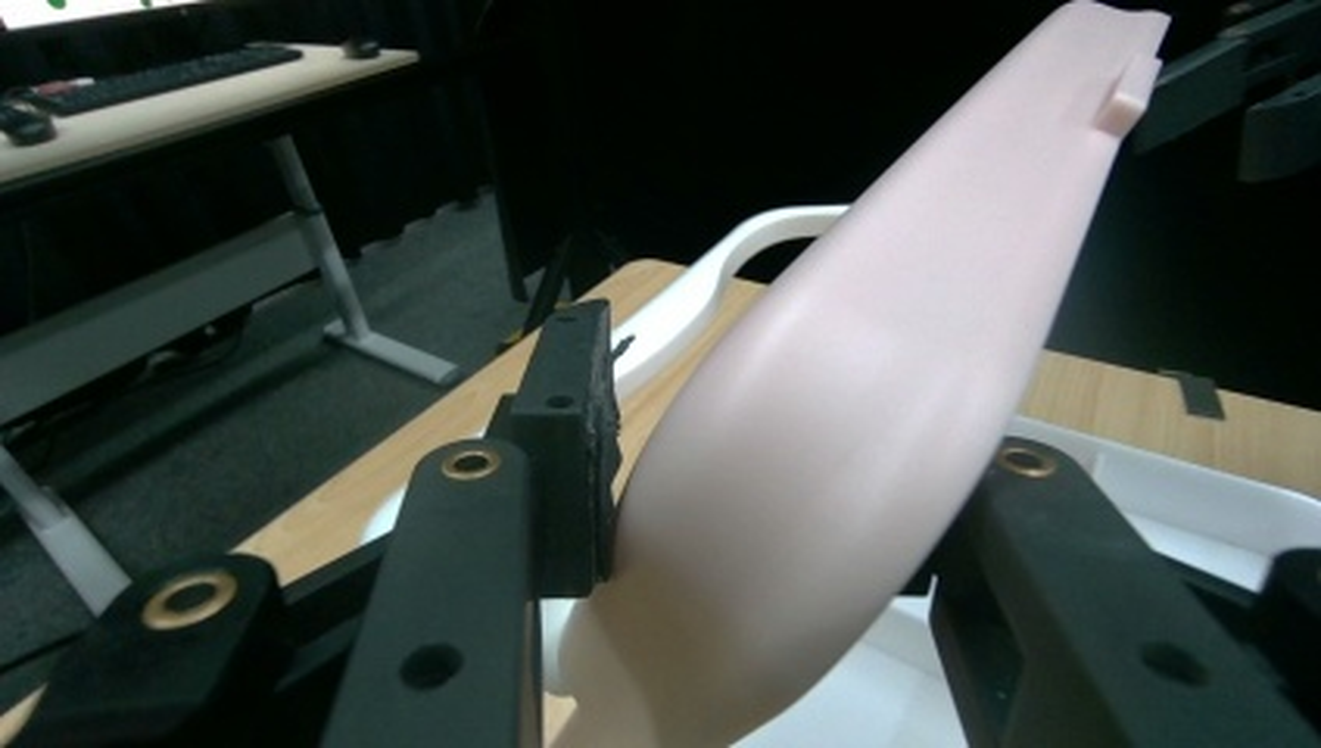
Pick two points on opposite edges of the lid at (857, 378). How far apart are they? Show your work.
Actual span ≈ 3.1 cm
Endpoints: (758, 304), (982, 472)
Span in pixels = √((982 − 758)² + (472 − 304)²) = 280 px
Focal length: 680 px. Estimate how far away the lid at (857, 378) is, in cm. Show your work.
Depth = focal length × actual span / span in pixels = 680 × 3.1 / 280 = 7.5 cm
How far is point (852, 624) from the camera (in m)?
0.071
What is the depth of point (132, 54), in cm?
166.2
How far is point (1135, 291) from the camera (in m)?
0.784
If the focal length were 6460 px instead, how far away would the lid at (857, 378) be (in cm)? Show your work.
Depth = focal length × actual span / span in pixels = 6460 × 3.1 / 280 = 71.5 cm
